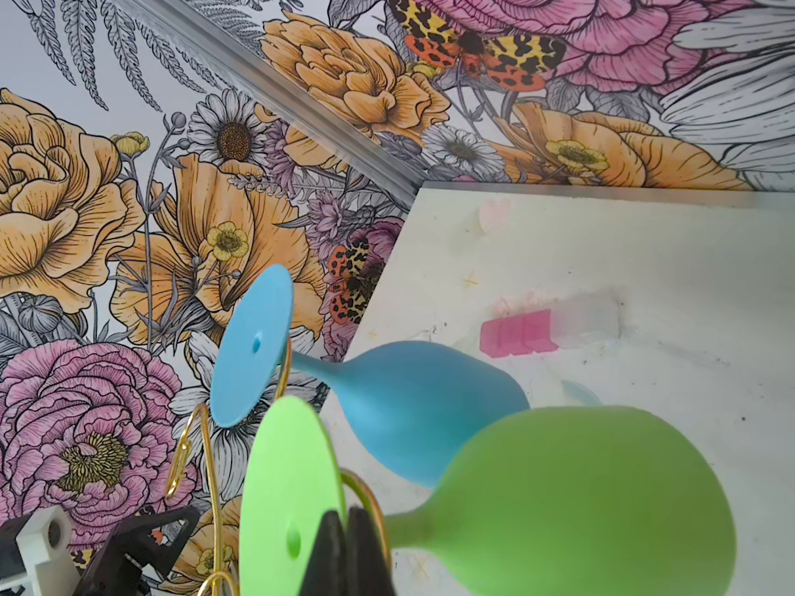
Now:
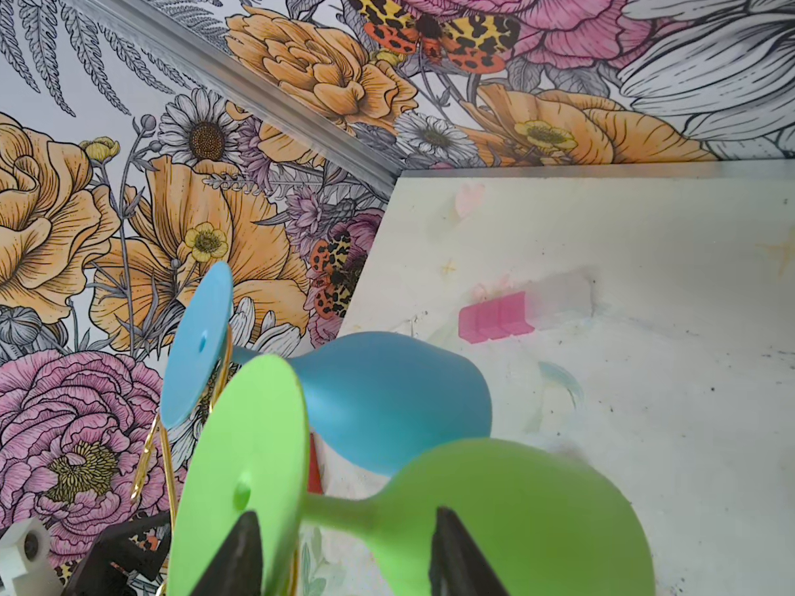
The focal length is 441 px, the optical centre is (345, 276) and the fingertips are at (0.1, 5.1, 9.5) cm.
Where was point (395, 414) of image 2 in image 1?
[433, 425]
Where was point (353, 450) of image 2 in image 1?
[395, 459]
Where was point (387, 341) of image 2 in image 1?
[427, 349]
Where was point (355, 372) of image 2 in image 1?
[395, 378]
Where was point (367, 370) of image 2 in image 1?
[407, 377]
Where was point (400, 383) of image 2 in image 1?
[438, 395]
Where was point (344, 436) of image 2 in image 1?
[386, 444]
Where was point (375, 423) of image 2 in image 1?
[413, 433]
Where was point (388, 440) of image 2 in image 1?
[429, 449]
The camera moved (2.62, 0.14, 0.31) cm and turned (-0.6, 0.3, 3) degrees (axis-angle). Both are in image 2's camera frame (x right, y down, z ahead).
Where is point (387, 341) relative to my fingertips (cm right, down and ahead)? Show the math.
Match in image 1: (427, 349)
Lens distortion: small
Without the rotation = (427, 349) rotated by (0.6, -0.3, -3) degrees = (428, 340)
Disparity in x = 428 − 387 = 41 px
Pixels from centre = 428 − 345 = 83 px
Depth = (focal length × move right − pixels from centre × move ahead) / disparity = (441 × 2.62 − 83 × 0.31) / 41 = (1155.42 − 25.73) / 41 = 1129.69 / 41 = 27.6 cm
Right of the camera ≈ 2.6 cm
Down from the camera ≈ 3.8 cm
Offset = (right, down, depth) − fingertips = (2.6, 3.8, 27.6) − (0.1, 5.1, 9.5) = (2.5, -1.3, 18.1) cm
Is that point where the fingertips would close? no
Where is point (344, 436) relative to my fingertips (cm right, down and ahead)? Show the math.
Match in image 1: (386, 444)
Lens distortion: small
Without the rotation = (386, 444) rotated by (0.6, -0.3, -3) degrees = (392, 436)
Disparity in x = 392 − 344 = 48 px
Pixels from centre = 392 − 345 = 47 px
Depth = (focal length × move right − pixels from centre × move ahead) / disparity = (441 × 2.62 − 47 × 0.31) / 48 = (1155.42 − 14.57) / 48 = 1140.85 / 48 = 23.8 cm
Right of the camera ≈ -0.1 cm
Down from the camera ≈ 8.0 cm
Offset = (right, down, depth) − fingertips = (-0.1, 8.0, 23.8) − (0.1, 5.1, 9.5) = (-0.2, 2.9, 14.3) cm
Is that point where the fingertips would close? no
